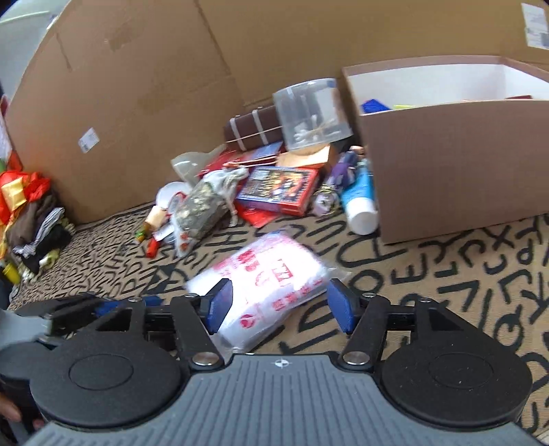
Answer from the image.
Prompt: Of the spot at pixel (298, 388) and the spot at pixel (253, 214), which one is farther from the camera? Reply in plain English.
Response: the spot at pixel (253, 214)

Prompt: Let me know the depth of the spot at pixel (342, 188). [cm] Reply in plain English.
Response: Depth: 28.2 centimetres.

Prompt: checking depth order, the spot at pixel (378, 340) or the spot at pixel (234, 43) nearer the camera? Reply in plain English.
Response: The spot at pixel (378, 340) is nearer the lens.

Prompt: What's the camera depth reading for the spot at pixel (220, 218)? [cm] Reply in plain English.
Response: It's roughly 36.1 centimetres from the lens.

